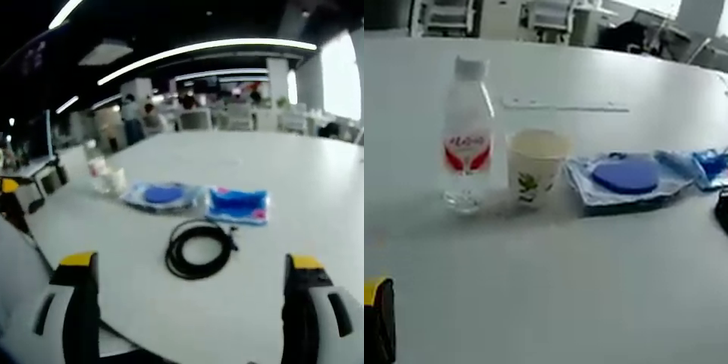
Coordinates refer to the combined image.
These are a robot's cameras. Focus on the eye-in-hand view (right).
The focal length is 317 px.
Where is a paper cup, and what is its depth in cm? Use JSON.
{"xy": [536, 166], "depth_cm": 33.9}
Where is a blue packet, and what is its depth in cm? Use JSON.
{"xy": [704, 166], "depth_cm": 51.5}
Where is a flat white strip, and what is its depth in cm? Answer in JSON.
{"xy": [562, 103], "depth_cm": 69.2}
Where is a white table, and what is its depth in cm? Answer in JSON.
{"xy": [548, 303], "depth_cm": 26.8}
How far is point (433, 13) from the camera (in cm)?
273.5
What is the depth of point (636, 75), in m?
1.053
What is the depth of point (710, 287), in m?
0.313
